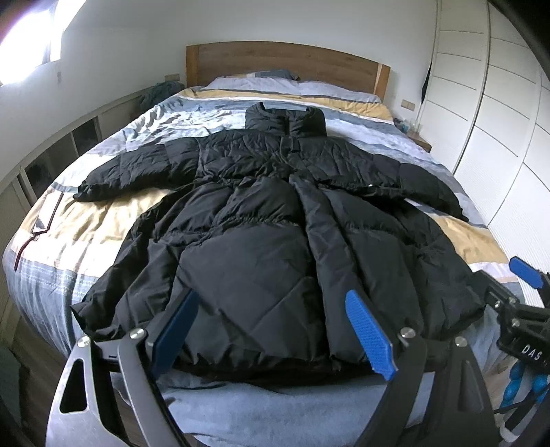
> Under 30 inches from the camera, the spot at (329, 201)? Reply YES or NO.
YES
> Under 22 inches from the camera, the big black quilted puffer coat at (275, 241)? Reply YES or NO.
YES
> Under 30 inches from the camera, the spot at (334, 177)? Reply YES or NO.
YES
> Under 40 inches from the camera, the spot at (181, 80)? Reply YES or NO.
NO
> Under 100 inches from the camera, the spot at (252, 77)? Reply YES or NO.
YES
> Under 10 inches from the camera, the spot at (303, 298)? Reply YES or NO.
YES
